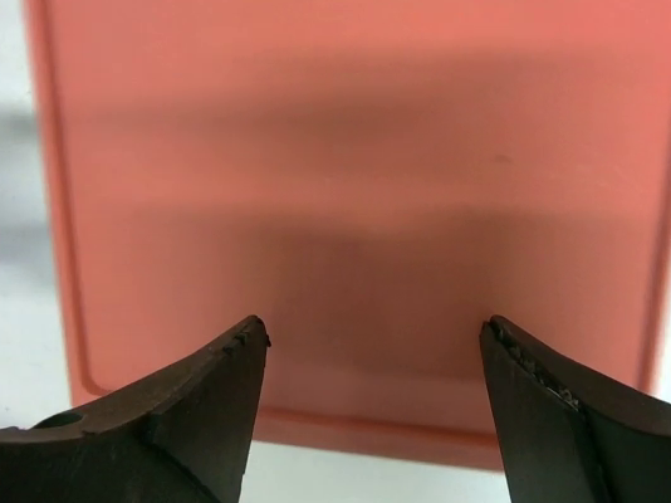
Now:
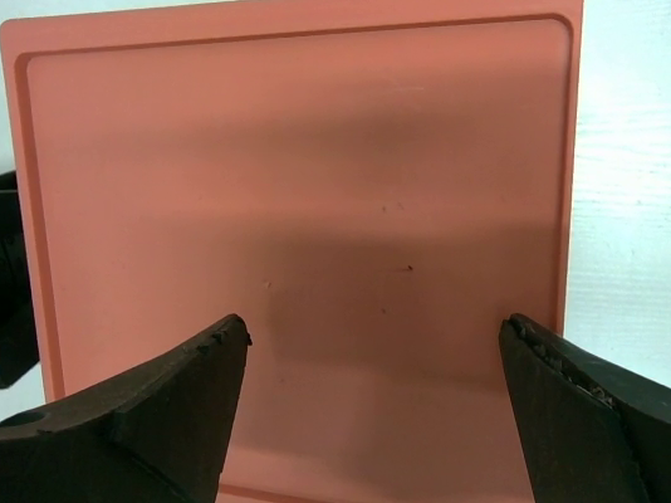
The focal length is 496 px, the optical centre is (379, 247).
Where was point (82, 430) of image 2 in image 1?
on the gripper
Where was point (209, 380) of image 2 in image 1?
on the gripper
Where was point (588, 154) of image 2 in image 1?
hidden
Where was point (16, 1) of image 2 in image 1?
out of view
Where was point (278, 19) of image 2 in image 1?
out of view
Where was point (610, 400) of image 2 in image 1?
on the gripper
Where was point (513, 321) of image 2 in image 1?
on the gripper
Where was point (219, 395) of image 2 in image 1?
on the gripper
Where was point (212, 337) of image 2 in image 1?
on the gripper
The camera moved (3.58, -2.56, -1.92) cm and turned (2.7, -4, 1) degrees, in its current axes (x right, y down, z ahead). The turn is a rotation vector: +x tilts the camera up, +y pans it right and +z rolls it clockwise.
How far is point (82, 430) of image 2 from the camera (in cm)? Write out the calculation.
Same point in image 1: it moves with the camera, so can't triangulate
Depth by eye ≈ 6.6 cm
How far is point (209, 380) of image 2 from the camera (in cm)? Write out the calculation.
Same point in image 1: it moves with the camera, so can't triangulate
Depth by eye ≈ 11.4 cm
